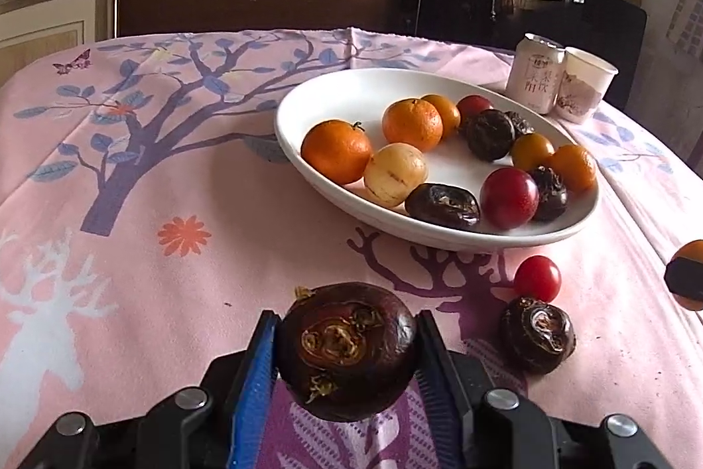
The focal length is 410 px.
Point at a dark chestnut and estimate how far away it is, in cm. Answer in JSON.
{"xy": [447, 206], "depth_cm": 22.7}
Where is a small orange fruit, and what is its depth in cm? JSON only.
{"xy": [414, 122], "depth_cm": 29.2}
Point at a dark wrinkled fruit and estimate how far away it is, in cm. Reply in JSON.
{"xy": [344, 341], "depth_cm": 10.0}
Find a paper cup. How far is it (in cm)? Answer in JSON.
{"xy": [587, 74], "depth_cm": 40.2}
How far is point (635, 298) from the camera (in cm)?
22.8
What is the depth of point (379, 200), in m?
0.24
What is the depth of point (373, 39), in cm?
57.7
